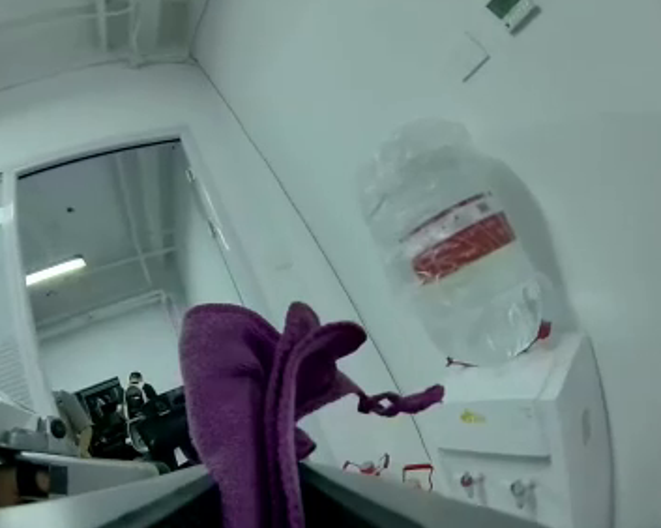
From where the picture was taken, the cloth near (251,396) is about 9cm away.
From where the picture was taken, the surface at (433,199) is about 48cm away.
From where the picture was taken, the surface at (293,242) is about 119cm away.
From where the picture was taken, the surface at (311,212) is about 109cm away.
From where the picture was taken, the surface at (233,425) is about 8cm away.
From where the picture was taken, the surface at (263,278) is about 116cm away.
